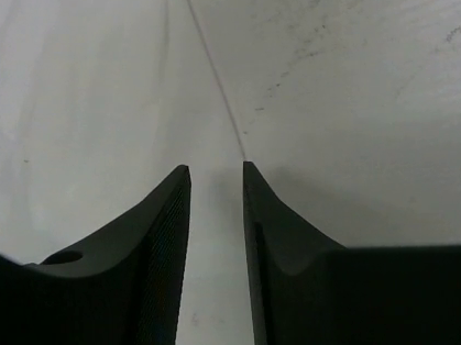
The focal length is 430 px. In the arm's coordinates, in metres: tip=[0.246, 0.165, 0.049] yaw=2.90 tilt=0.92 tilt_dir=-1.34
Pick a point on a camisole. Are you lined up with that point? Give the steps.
Camisole: at (8, 47)
Spot straight below the gripper: (257, 158)
Offset right in the image ≈ -0.154 m
Offset up in the image ≈ 0.054 m
Image right, in the arm's axes = (cos(yaw), sin(yaw)) = (cos(2.90), sin(2.90)) = (-0.971, 0.239)
Image up, in the arm's axes = (-sin(yaw), cos(yaw)) = (-0.239, -0.971)
Move = offset right × image right + offset up × image up = -0.154 × (-0.971, 0.239) + 0.054 × (-0.239, -0.971) = (0.137, -0.089) m
Goal = tip + move = (0.246, 0.165) + (0.137, -0.089) = (0.383, 0.076) m
Length of the move = √(0.137² + (-0.089)²) = 0.163 m
Lined up (within 0.02 m)? 0.163 ≥ 0.02, so no
